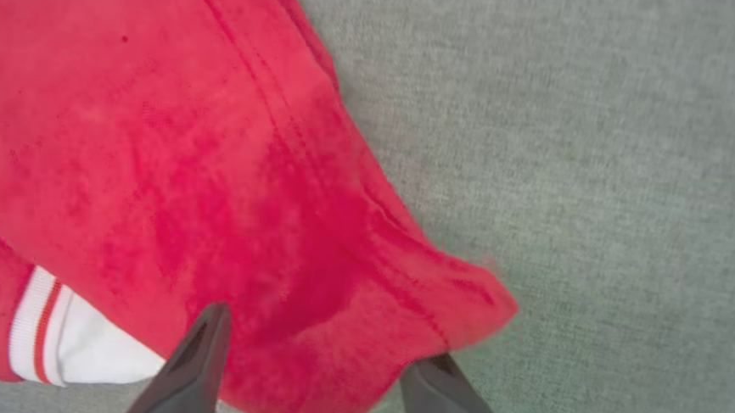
Please compute the straight-line distance between the spot at pixel column 684, row 269 and the spot at pixel column 656, row 165. (Unit: millimeters) Reply in plain English.
The distance is about 29 millimeters.
From the camera, how far is the spot at pixel column 656, row 165 (millimeters)? Reply in plain English.
The depth is 128 millimeters.
Report the depth value at the spot at pixel column 302, row 36. (Unit: millimeters) Reply in plain English.
Depth: 133 millimeters.
How far do you reckon the spot at pixel column 639, row 97 is from the spot at pixel column 302, row 36 (millimeters)? Reply in plain English.
roughly 98 millimeters
Guess how far the spot at pixel column 684, row 269 is from the lens. (Unit: millimeters) Reply in plain English.
Roughly 124 millimeters.
What is the distance between the camera and the spot at pixel column 639, row 97 (millimeters)? Reply in plain English.
It's about 130 millimeters away.
i need the depth for the spot at pixel column 1, row 252
(Unit: millimeters) Reply in plain English.
Roughly 138 millimeters.
